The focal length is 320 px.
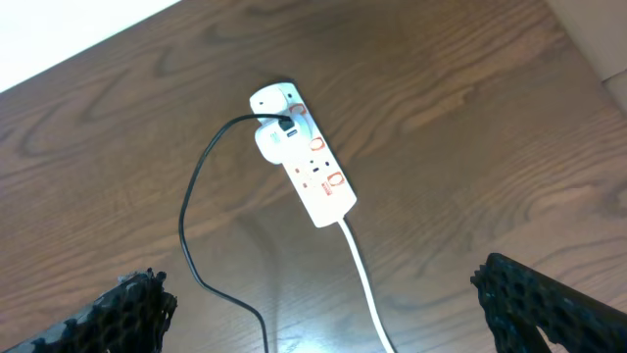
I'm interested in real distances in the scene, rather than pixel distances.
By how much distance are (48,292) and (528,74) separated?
2.465 ft

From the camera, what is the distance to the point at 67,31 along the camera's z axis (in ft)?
1.518

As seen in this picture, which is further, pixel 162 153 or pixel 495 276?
pixel 162 153

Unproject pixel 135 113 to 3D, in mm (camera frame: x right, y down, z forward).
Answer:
(-265, -94, 479)

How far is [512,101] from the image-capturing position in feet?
1.445

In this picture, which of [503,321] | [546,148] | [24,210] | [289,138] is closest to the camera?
[503,321]

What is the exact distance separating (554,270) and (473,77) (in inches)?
10.93

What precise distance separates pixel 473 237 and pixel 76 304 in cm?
55.8

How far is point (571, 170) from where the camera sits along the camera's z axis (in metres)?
0.421

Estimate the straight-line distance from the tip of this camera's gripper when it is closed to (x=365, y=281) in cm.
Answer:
34.9

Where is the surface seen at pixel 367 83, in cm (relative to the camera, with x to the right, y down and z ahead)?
(8.3, -13.2, 46.1)

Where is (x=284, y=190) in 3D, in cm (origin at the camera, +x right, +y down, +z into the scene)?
(-3.6, 2.2, 44.7)

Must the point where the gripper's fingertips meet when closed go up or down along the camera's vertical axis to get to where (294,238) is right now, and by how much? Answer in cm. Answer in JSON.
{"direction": "down", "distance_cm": 5.3}

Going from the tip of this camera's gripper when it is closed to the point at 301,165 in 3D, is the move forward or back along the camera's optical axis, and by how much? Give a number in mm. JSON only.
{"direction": "forward", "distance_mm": 330}

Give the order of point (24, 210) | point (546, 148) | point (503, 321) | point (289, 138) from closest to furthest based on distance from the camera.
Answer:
point (503, 321) < point (289, 138) < point (546, 148) < point (24, 210)

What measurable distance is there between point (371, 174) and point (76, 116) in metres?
0.457

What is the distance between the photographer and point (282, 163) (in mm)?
427

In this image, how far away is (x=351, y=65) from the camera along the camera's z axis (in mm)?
466

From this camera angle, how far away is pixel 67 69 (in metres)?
0.498

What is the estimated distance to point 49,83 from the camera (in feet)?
1.631

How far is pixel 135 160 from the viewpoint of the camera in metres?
0.469

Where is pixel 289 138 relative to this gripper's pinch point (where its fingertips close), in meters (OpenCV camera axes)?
(-0.026, -0.080, 0.302)

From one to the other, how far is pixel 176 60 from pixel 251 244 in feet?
0.994

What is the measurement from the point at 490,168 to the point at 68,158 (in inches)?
24.19

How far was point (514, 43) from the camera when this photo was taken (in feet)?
1.487

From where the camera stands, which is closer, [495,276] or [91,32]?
[495,276]
